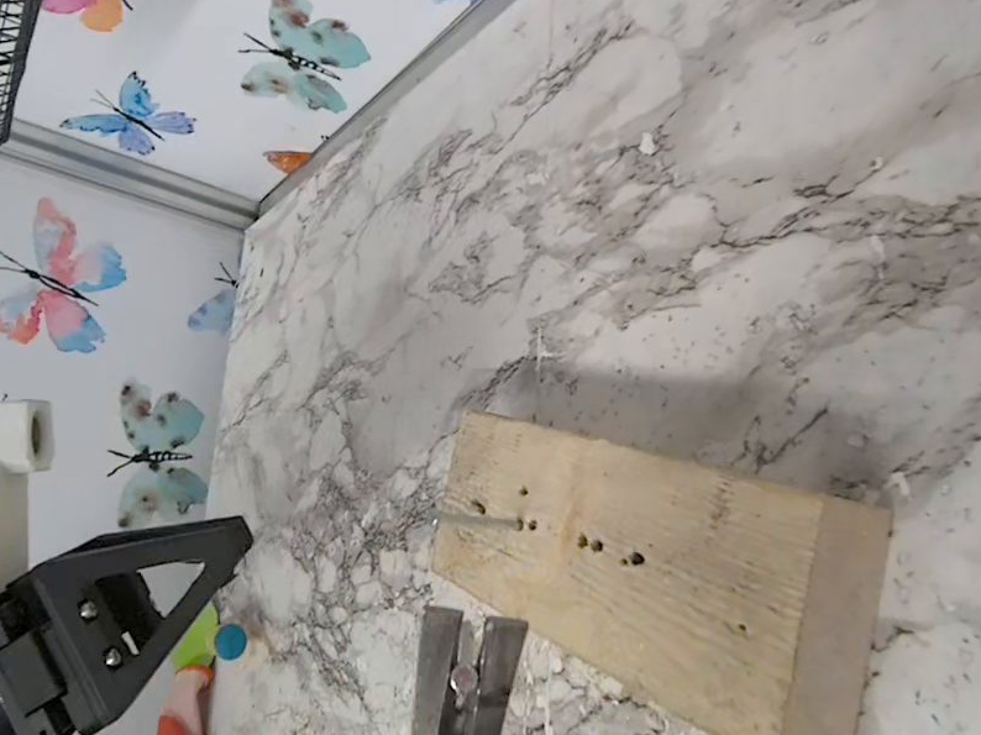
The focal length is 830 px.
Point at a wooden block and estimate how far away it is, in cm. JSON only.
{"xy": [722, 604], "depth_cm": 27.3}
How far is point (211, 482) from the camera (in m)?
0.847
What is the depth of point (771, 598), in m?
0.258
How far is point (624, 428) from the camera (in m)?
0.377
